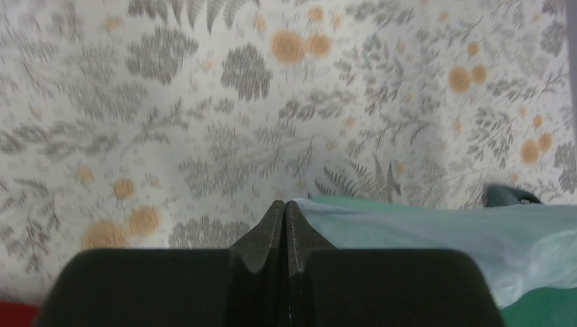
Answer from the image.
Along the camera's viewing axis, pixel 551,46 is 47.9 cm out.
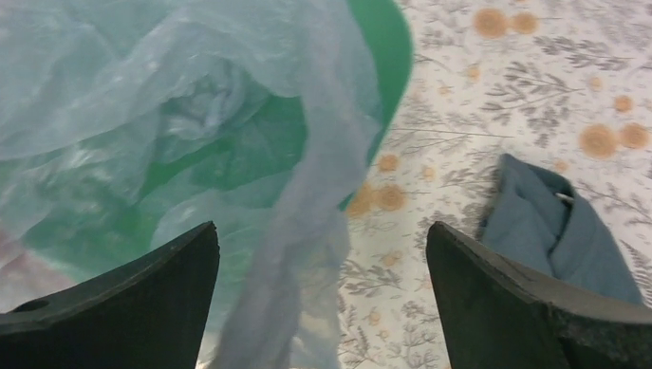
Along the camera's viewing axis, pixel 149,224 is 21.6 cm out.
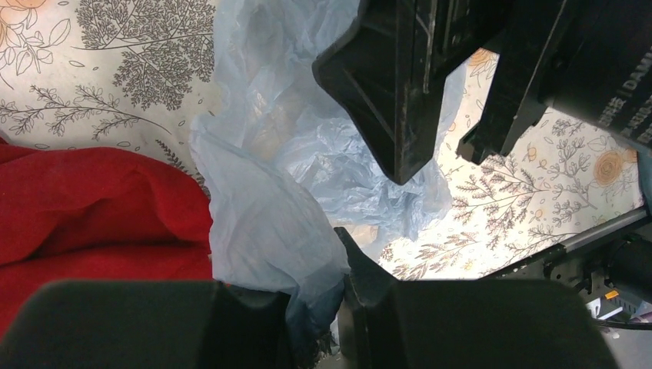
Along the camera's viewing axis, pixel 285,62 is 23.9 cm out.
